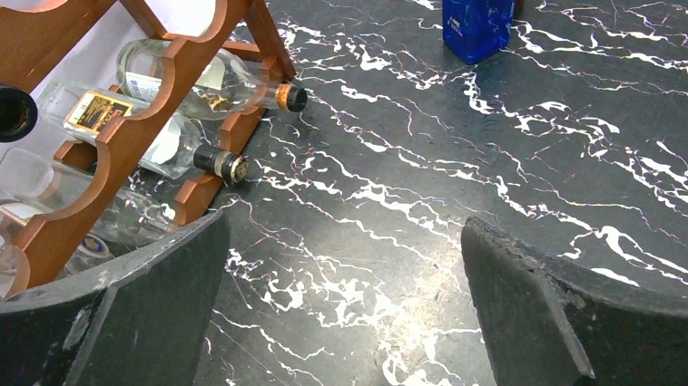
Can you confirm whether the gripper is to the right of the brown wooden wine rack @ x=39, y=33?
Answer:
yes
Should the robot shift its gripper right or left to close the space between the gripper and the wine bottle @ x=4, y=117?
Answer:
left
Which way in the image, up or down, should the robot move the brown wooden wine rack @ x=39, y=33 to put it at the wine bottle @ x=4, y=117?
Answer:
down
